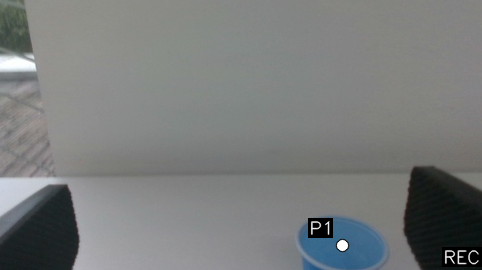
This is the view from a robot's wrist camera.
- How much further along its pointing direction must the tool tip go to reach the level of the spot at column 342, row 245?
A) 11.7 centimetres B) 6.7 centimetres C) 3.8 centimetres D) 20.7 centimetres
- D)
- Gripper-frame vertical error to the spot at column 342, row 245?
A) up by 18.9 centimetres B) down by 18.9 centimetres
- B)
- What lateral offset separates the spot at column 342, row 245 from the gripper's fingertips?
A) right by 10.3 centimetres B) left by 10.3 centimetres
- A)
